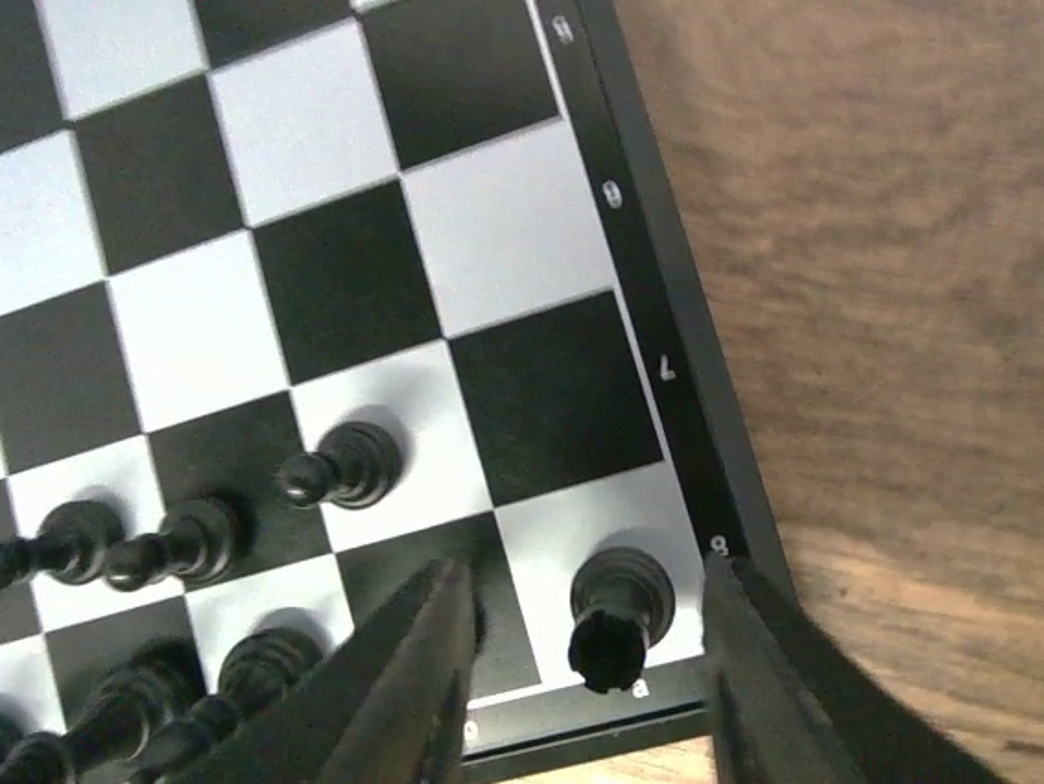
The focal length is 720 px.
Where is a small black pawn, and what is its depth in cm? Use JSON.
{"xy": [349, 471], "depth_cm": 12.1}
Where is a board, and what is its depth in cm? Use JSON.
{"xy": [325, 170], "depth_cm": 13.5}
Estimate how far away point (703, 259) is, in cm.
14.0
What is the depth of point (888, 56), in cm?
13.6
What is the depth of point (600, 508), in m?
0.125
